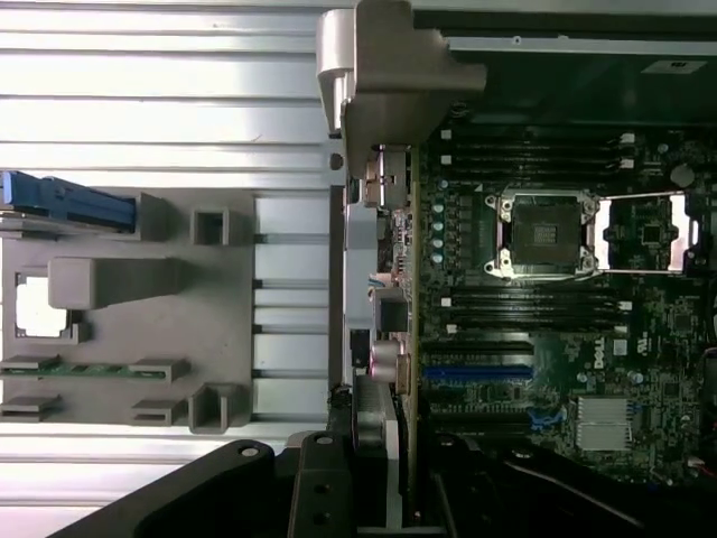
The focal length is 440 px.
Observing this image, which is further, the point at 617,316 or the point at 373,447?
the point at 617,316

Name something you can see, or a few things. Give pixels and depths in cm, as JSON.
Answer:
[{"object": "green motherboard", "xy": [627, 337], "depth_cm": 37.1}, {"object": "gpu", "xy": [76, 203], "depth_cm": 27.5}, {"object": "grey end bracket", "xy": [387, 67], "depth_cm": 8.7}, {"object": "processor socket", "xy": [546, 232], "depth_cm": 36.6}, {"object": "green memory stick", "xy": [67, 368], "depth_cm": 37.0}]

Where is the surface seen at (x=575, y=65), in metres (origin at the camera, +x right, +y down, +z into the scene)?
(0.118, -0.113, 0.237)

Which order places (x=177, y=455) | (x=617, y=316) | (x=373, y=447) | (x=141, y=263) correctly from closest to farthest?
(x=373, y=447)
(x=141, y=263)
(x=617, y=316)
(x=177, y=455)

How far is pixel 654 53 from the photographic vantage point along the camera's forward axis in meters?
0.22

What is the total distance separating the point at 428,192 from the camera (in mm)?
366

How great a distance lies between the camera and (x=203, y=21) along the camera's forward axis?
38.1 centimetres

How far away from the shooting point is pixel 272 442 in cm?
39.2

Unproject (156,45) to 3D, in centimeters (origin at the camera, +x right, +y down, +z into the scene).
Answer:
(-17.6, -20.0, 38.3)

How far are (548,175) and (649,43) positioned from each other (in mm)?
151

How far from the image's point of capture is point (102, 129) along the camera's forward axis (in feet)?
1.27

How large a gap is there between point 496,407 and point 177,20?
1.423ft

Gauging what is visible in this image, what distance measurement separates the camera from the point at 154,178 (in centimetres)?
38.6

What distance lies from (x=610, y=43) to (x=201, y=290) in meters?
0.34

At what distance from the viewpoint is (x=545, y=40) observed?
0.22m

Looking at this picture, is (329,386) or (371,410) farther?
(329,386)

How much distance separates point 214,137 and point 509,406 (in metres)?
0.34

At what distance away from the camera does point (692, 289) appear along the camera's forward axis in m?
0.37
